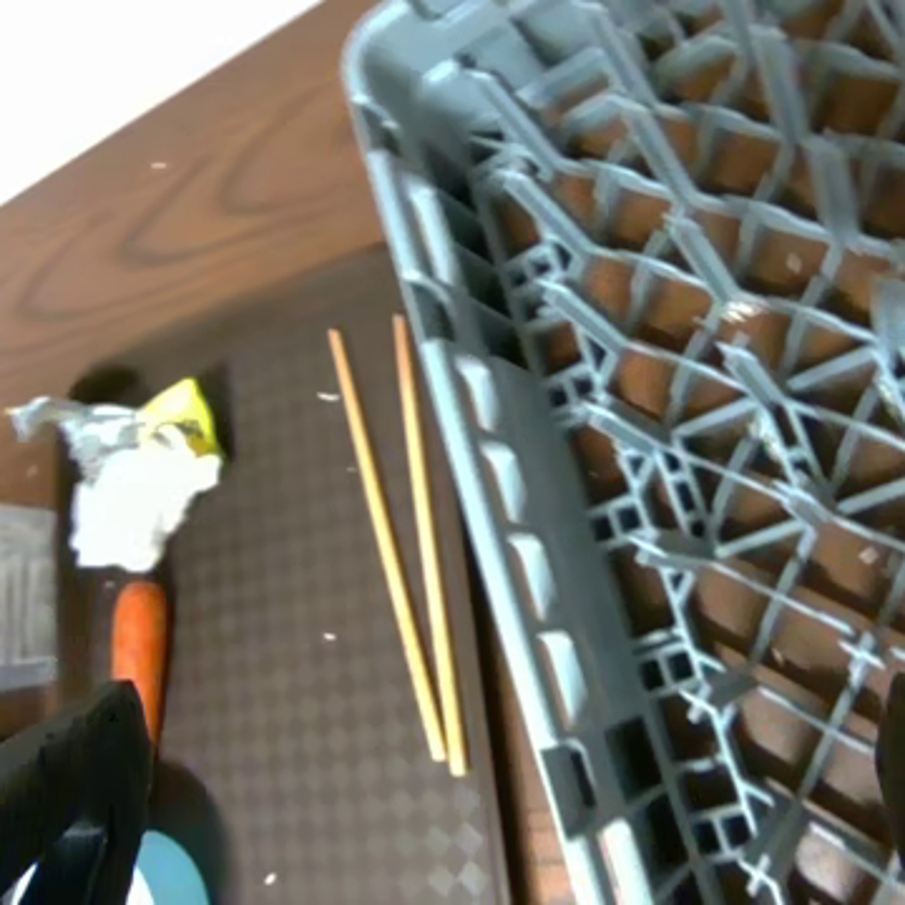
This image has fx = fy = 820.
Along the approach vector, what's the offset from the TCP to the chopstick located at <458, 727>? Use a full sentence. The forward distance from the fingertips along the gripper's axis to the chopstick located at <458, 727> is 9.1 in.
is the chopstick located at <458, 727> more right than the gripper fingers Nope
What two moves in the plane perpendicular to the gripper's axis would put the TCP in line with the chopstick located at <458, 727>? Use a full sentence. The alignment correction needed for the chopstick located at <458, 727> in the gripper's frame is 1.2 in to the left and 8.5 in down.
